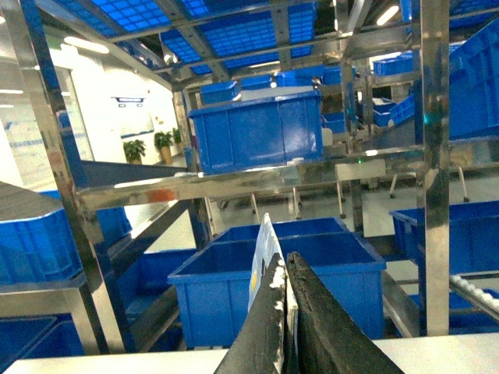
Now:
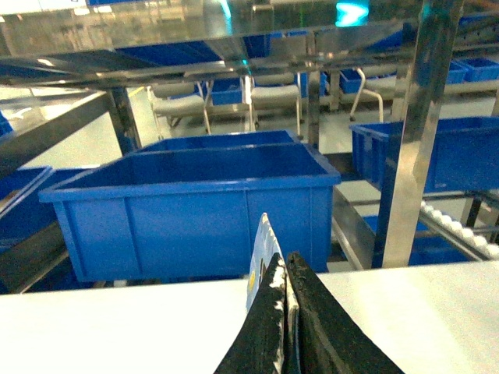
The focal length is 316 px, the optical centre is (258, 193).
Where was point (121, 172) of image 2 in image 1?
[207, 258]
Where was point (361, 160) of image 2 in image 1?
[403, 241]
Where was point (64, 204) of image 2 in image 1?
[184, 285]
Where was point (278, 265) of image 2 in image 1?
on the gripper
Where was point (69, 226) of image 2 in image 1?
[185, 302]
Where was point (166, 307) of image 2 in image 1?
hidden
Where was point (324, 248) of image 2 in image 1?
[379, 322]
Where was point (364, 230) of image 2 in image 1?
[412, 307]
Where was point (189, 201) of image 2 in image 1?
hidden
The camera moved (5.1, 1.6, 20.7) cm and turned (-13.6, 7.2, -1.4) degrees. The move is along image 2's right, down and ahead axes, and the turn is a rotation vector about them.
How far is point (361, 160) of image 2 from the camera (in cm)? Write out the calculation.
Same point in image 1: (403, 241)
Lens distortion: small
Corrected for the turn = (403, 241) rotated by (13.6, -7.2, 1.4) degrees = (356, 168)
Parallax in y = 168 - 160 = 8 px, too small to triangulate
Estimated depth ≈ 104.0 cm
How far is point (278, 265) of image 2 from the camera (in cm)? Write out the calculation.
Same point in image 1: it moves with the camera, so can't triangulate
Estimated depth ≈ 8.8 cm
